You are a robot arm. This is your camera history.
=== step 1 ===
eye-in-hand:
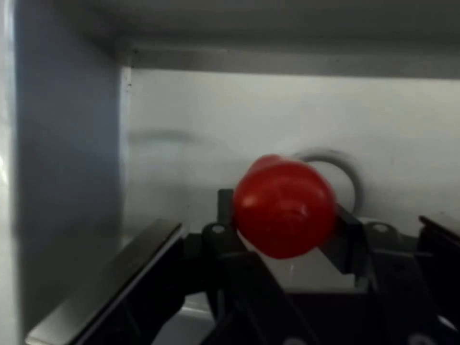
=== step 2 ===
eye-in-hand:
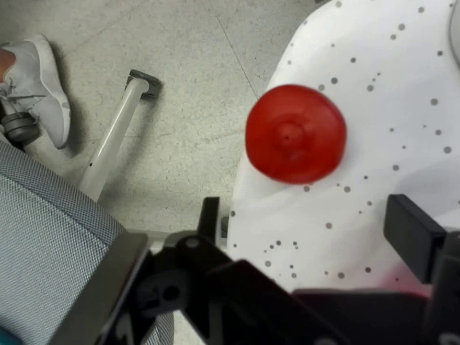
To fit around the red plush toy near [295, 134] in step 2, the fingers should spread 0.042 meters.
